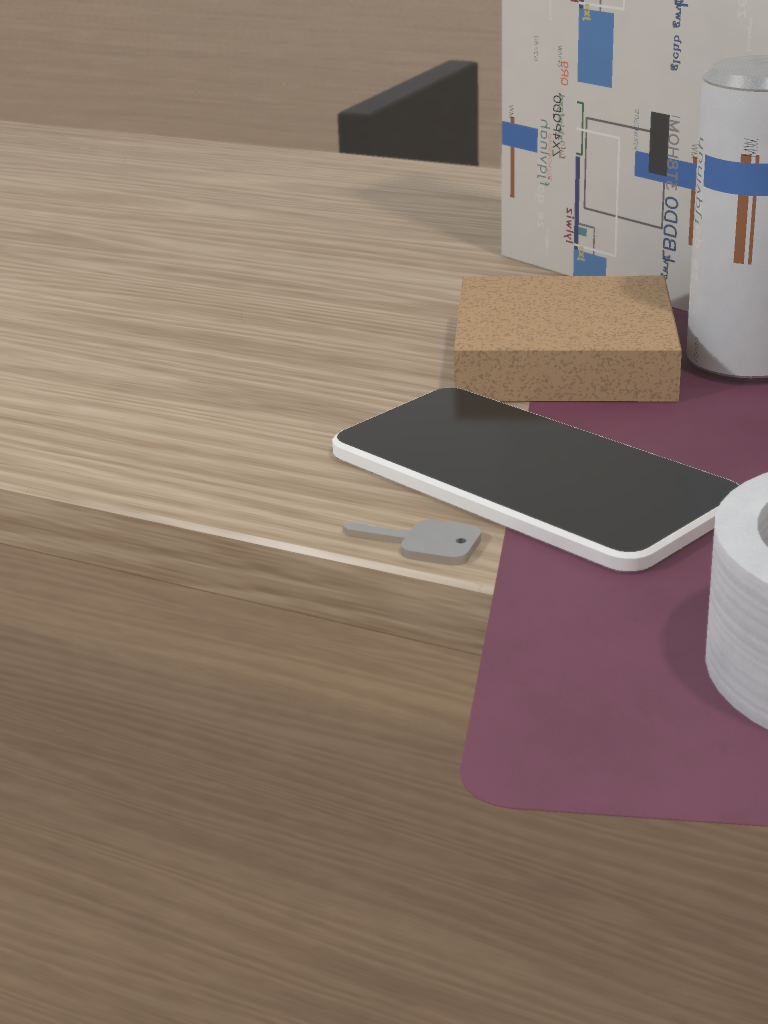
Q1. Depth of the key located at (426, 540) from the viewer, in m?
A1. 0.581 meters.

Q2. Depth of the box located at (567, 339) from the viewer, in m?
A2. 0.695 meters.

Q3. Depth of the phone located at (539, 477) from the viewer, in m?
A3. 0.613 meters.

